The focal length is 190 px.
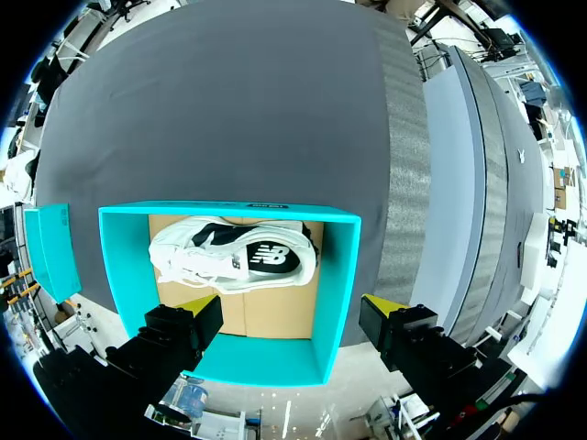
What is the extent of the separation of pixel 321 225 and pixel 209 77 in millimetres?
381

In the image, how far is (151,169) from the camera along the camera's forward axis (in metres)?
0.31

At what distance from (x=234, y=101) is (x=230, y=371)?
501 mm

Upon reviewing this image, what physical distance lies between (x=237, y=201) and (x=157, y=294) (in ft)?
0.95

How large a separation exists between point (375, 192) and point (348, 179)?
62 millimetres

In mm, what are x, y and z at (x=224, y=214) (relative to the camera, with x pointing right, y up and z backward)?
(-72, 10, -196)

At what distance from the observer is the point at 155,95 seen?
27.8cm

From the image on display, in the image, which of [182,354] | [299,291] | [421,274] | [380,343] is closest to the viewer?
[182,354]

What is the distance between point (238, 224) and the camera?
32.9 cm

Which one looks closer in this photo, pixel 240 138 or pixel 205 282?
pixel 205 282

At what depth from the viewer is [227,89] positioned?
294 mm

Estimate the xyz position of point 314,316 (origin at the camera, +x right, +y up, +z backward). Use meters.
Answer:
(0.046, -0.192, -0.370)

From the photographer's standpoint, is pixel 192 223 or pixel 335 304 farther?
pixel 192 223

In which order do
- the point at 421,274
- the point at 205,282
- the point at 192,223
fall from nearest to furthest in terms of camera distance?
the point at 205,282 → the point at 192,223 → the point at 421,274

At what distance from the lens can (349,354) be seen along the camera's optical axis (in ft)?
1.35

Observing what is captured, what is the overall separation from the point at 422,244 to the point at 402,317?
1.294 feet

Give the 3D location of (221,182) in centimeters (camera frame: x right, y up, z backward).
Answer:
(-12.6, 7.4, -32.4)

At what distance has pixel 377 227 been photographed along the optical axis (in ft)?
1.17

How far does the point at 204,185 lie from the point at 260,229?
0.16 m

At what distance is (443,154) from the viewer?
356 millimetres

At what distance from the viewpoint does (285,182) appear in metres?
0.33

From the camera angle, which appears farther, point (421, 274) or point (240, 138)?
point (421, 274)

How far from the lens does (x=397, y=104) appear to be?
1.044 ft
